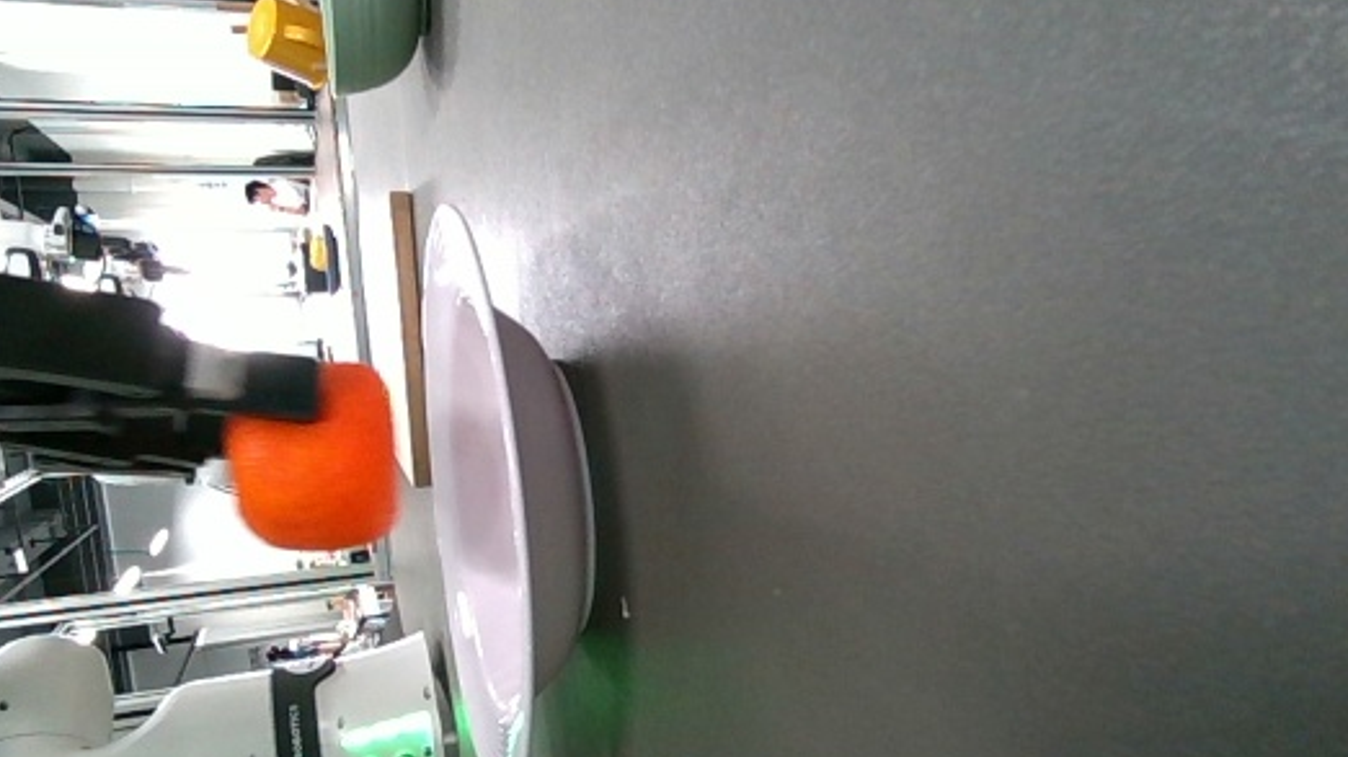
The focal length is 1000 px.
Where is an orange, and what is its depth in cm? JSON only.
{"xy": [313, 479], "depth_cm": 35.3}
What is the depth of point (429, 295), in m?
0.42
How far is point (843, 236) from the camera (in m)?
0.17
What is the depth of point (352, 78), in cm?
59.9
